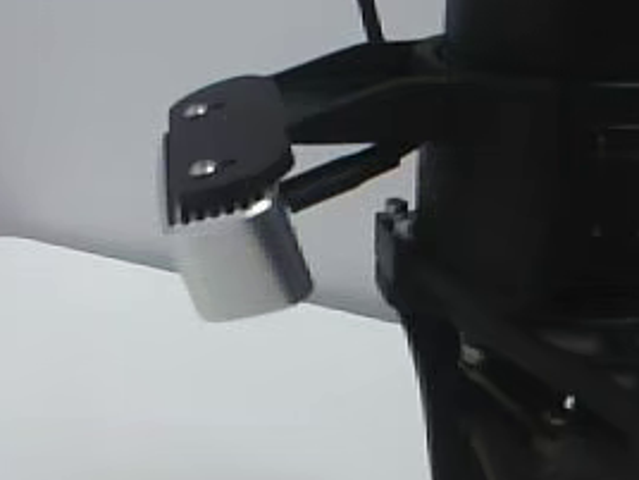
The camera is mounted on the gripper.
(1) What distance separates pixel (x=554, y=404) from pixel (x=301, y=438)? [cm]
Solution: 26.5 centimetres
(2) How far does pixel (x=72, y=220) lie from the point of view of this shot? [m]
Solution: 0.690 metres
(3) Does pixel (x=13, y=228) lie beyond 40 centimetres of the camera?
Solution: yes
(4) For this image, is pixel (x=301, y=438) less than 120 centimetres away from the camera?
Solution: yes
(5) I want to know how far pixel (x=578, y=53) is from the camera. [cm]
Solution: 22.5 centimetres
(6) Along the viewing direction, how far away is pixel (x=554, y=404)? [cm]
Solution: 23.8 centimetres
